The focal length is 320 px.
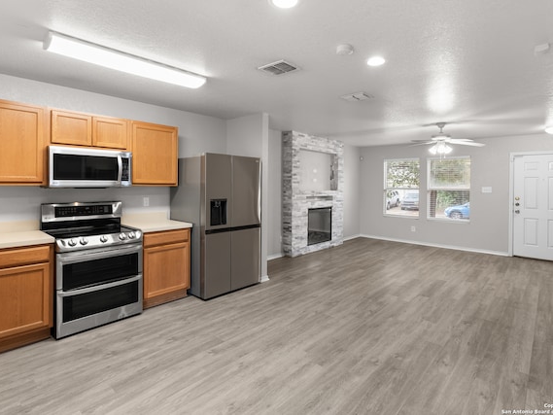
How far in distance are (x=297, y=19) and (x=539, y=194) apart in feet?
21.1

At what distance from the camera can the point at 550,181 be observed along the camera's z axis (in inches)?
238

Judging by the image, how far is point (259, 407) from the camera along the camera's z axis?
2054mm

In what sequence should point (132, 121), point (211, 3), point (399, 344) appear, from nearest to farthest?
point (211, 3) → point (399, 344) → point (132, 121)

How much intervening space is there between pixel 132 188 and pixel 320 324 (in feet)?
9.20

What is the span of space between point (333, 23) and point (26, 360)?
345 cm

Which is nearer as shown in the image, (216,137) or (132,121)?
(132,121)

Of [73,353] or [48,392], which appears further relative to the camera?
[73,353]

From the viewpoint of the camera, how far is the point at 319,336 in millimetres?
3031

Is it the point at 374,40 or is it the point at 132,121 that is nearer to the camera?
the point at 374,40

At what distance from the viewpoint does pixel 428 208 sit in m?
7.56

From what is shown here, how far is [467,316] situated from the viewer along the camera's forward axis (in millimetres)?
3551

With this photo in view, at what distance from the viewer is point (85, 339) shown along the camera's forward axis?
2.90 metres

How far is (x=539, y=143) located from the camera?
241 inches

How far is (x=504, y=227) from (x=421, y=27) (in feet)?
19.4

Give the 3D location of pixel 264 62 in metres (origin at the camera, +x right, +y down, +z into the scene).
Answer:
(-0.10, -1.25, 2.78)

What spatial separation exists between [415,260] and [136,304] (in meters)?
4.90

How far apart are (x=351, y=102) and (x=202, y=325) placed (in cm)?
313

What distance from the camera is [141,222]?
4081 mm

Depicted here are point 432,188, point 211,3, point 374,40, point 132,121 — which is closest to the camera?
point 211,3

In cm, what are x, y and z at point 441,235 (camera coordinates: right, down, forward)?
(378, 64, 737)

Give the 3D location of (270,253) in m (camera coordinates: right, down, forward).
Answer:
(-0.11, 0.89, 6.23)

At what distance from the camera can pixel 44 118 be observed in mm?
3046
